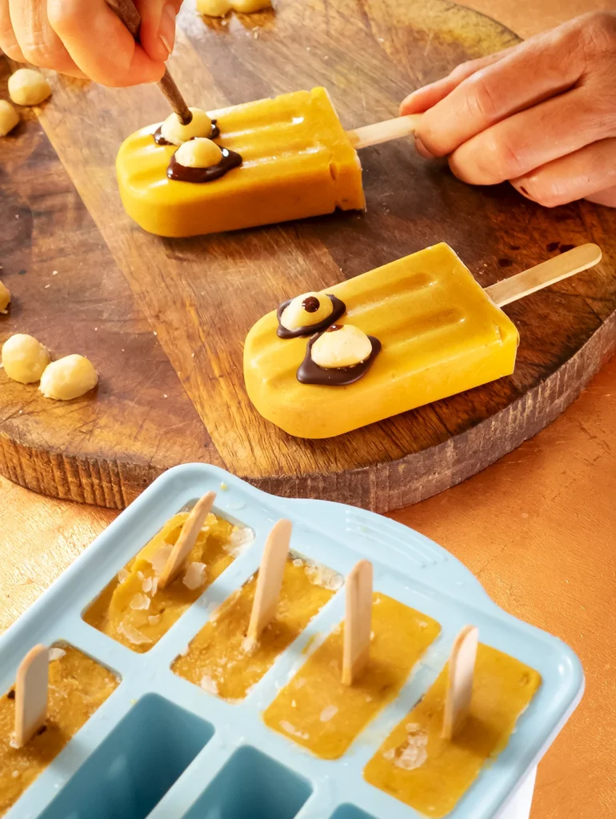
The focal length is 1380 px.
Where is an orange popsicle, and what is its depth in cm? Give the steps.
Position in the image: (264, 178)
Opposite edges: (122, 196), (352, 146)
Size in pixels = √((352 - 122)² + (196 - 146)²) = 235 px
Actual size ≈ 10.2 cm
Distance = focal length · actual size / size in pixels = 1380 · 10.2 / 235 = 59.9 cm
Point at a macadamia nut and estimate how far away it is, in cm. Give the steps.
Position in the image: (341, 347)
Opposite edges: (312, 353), (370, 341)
Size in pixels = √((370 - 312)² + (353 - 341)²) = 59 px
Actual size ≈ 2.2 cm
Distance = focal length · actual size / size in pixels = 1380 · 2.2 / 59 = 51.5 cm
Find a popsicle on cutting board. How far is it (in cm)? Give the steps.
Position in the image: (391, 343)
Opposite edges: (249, 395), (601, 254)
Size in pixels = √((601 - 249)² + (395 - 254)²) = 379 px
Actual size ≈ 14.3 cm
Distance = focal length · actual size / size in pixels = 1380 · 14.3 / 379 = 52.1 cm
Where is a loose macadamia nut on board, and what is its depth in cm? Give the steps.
Position in the image: (68, 378)
Opposite edges: (38, 388), (94, 369)
Size in pixels = √((94 - 38)² + (388 - 369)²) = 59 px
Actual size ≈ 2.3 cm
Distance = focal length · actual size / size in pixels = 1380 · 2.3 / 59 = 53.8 cm
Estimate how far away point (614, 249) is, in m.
0.591
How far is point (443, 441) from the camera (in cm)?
52.0
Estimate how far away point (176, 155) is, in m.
0.592
